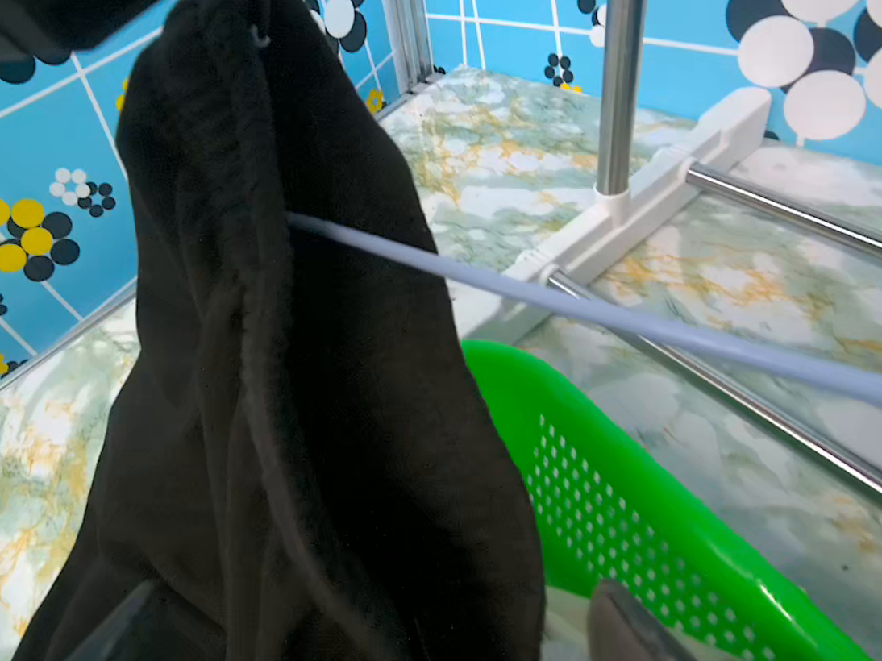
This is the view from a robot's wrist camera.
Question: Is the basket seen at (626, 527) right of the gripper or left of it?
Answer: right

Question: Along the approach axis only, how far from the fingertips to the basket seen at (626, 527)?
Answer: ~11.2 centimeters

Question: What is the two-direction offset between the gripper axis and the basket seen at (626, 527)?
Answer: right by 11.5 centimeters; down by 10.2 centimeters

